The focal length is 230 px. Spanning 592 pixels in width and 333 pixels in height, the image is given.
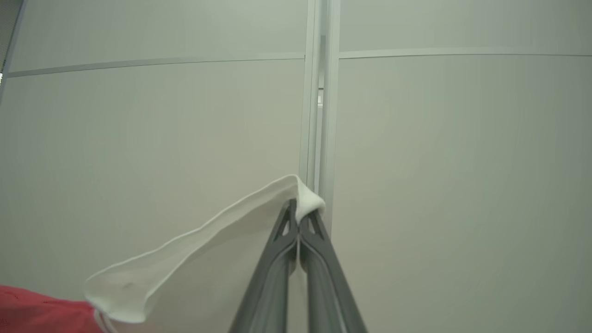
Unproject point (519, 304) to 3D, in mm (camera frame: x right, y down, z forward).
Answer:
(419, 222, 404)

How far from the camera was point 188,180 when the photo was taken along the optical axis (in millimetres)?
578

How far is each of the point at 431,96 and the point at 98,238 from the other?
89.0cm

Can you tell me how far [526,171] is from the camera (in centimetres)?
39.9

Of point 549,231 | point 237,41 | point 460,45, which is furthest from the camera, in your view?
point 237,41

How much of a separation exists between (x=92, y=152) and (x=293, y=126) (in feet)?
1.810

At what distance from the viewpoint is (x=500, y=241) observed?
1.358ft

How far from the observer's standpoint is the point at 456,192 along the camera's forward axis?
43.5cm

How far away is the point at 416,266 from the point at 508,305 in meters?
0.173

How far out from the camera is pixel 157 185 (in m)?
0.586

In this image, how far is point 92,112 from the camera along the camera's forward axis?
60.7 cm

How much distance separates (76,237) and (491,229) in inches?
39.06

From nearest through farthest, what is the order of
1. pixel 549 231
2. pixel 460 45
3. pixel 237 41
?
pixel 549 231 < pixel 460 45 < pixel 237 41

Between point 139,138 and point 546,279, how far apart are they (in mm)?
938

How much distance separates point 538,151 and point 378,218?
311 mm

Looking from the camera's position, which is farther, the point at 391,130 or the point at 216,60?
the point at 216,60

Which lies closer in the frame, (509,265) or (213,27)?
(509,265)

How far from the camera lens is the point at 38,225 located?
62.5cm

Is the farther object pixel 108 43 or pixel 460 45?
pixel 108 43

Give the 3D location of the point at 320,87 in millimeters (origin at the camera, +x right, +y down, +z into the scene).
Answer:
(59, -228, 527)

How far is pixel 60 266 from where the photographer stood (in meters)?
0.613

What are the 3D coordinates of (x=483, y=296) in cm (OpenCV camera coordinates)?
(36.0, 21.3, 42.1)

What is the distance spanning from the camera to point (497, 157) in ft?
1.364
